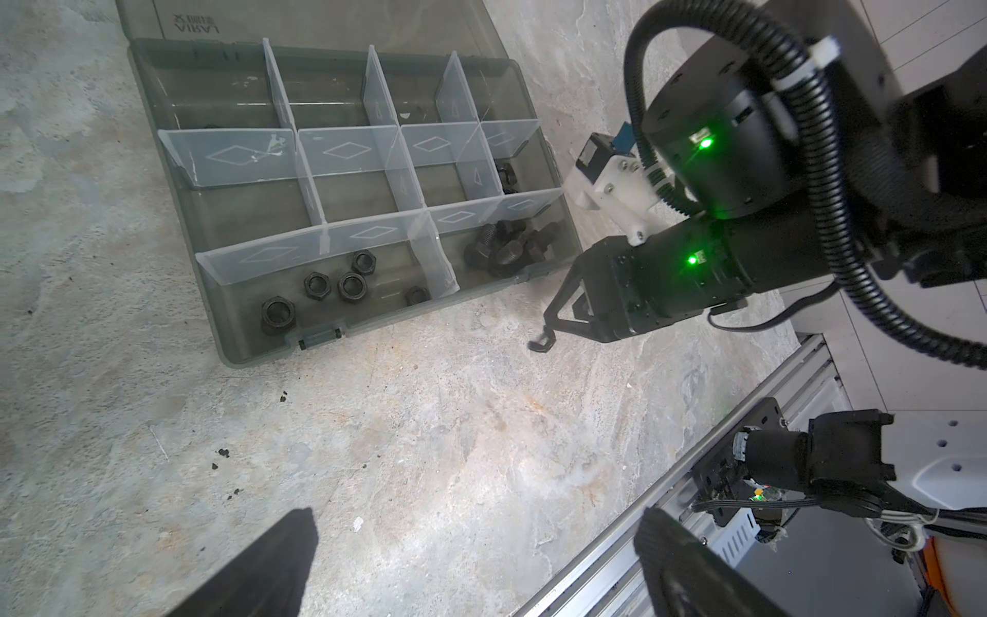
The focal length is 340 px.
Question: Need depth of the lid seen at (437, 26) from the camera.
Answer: 14.2 in

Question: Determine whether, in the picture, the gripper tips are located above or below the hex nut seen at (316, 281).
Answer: below

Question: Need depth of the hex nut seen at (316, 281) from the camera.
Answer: 10.4 in

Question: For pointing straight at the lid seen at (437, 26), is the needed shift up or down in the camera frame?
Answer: up

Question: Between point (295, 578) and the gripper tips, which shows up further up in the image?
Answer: the gripper tips

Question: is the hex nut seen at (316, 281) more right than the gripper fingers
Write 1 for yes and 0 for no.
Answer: 0

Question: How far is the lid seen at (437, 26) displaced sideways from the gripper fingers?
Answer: 1.8 in left

